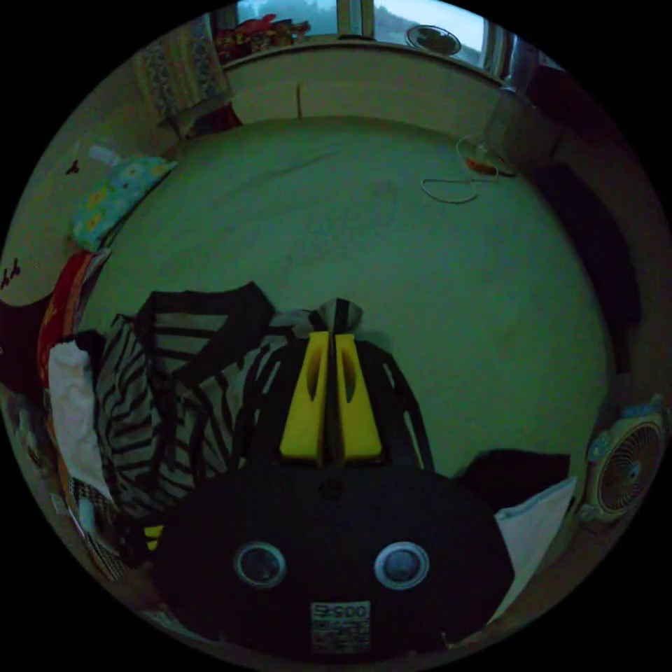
(1) The spot at pixel <194, 384> is less than 110 millimeters from camera, true?
Solution: No.
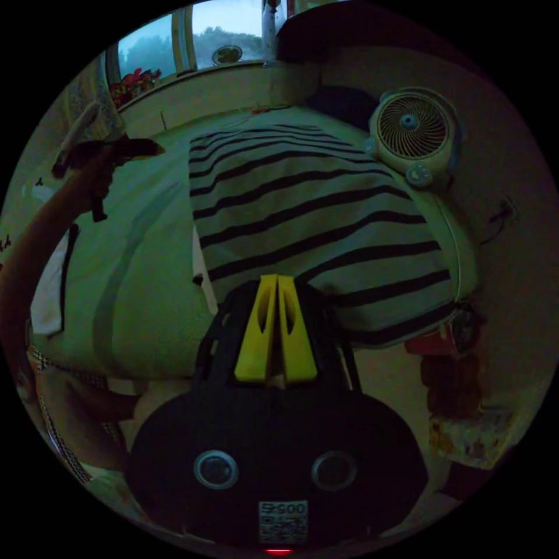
(2) The spot at pixel <363, 371> is less than 1300 millimeters from camera, true?
Solution: Yes.
